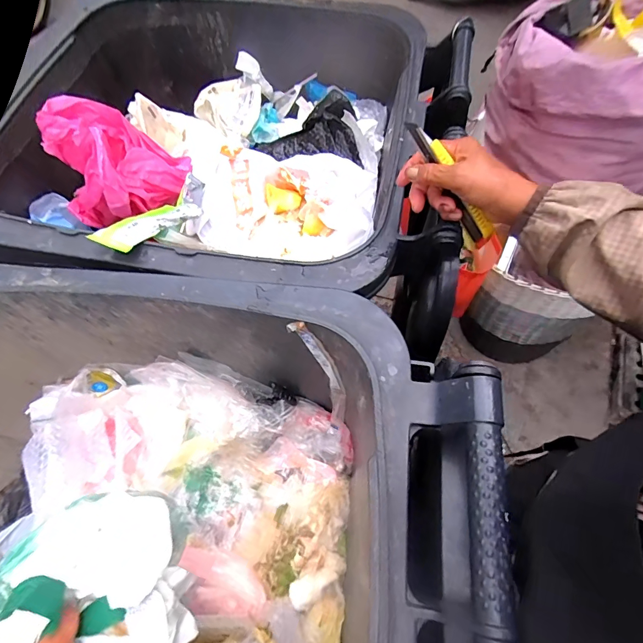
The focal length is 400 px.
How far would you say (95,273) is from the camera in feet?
1.368

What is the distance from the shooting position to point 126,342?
0.531 meters

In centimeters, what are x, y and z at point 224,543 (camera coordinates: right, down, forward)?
(-14.7, 33.8, 60.2)

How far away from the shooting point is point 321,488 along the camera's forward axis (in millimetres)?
582

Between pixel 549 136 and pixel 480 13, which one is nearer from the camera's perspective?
pixel 549 136

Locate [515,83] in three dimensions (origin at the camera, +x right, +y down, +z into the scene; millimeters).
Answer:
(498, -611, 1015)

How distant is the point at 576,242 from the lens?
0.348 meters

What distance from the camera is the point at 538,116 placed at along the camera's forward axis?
3.449ft

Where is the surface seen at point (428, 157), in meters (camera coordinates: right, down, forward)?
(0.107, -0.163, 0.394)

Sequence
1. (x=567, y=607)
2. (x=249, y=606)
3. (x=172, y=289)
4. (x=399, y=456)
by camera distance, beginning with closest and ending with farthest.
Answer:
(x=567, y=607) < (x=399, y=456) < (x=172, y=289) < (x=249, y=606)

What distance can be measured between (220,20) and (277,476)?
741 millimetres

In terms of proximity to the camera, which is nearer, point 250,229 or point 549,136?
point 250,229

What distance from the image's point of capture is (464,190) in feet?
1.240

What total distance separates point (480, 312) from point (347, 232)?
800mm

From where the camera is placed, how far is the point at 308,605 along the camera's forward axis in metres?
0.494

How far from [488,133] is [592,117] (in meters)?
0.271

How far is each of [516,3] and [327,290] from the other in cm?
235.4

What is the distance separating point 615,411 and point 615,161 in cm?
80.4

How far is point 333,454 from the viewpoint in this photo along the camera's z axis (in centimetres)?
61.4

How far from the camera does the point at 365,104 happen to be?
70.7 cm

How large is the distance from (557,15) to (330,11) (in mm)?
829

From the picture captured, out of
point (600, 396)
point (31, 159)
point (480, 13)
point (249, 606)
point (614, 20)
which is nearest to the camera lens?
point (249, 606)

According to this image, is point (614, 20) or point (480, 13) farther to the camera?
point (480, 13)
